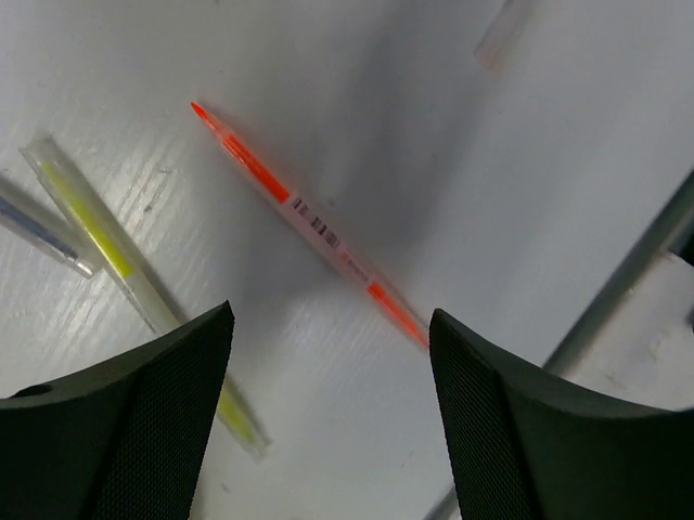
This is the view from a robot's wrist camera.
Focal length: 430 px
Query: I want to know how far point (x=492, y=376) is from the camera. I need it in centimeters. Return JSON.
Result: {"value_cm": 8.6}
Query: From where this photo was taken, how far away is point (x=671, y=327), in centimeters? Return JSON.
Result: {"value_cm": 20.9}
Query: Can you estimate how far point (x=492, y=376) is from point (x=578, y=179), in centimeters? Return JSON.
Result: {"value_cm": 13.0}
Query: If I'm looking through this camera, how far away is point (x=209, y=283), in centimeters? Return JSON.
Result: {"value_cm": 16.7}
